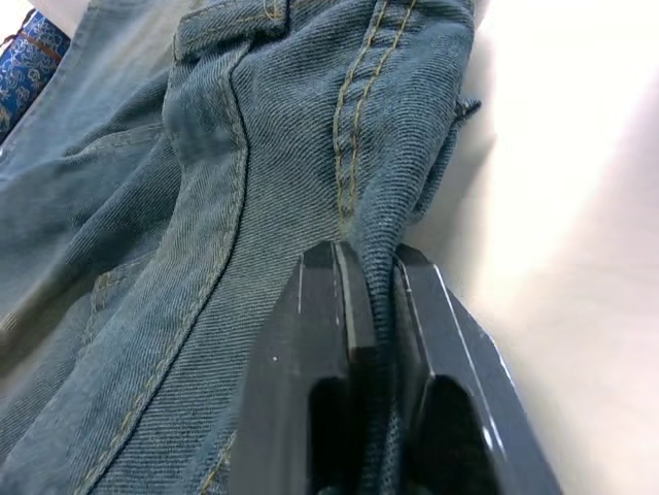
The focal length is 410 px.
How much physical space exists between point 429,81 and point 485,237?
0.042m

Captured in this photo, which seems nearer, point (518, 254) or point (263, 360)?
point (263, 360)

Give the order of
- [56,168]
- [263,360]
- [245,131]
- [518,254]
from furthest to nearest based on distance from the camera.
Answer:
1. [56,168]
2. [245,131]
3. [518,254]
4. [263,360]

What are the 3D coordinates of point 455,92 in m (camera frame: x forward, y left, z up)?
(0.102, -0.032, 0.039)

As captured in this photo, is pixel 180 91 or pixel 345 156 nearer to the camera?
pixel 345 156

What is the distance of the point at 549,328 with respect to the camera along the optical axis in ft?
0.285

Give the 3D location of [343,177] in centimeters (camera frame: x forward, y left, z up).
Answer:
(10.4, -0.4, 1.7)

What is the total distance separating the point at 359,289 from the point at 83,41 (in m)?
0.350

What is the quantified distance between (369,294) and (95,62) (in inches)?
12.14

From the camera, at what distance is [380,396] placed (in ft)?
0.219

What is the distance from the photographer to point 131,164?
0.178m

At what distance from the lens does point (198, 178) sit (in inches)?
5.55

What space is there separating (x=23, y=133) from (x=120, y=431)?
0.272 meters

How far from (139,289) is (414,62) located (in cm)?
11.2

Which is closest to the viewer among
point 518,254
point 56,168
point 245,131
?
point 518,254

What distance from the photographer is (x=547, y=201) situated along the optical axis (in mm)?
100

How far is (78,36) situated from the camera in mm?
316

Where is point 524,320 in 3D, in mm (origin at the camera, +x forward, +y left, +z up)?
(90, -44, -17)

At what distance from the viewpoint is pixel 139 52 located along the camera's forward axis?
0.258 metres

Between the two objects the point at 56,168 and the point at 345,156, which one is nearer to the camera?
the point at 345,156

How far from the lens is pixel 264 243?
115mm

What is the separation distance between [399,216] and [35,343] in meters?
0.171

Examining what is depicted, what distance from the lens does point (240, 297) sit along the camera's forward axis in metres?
0.110
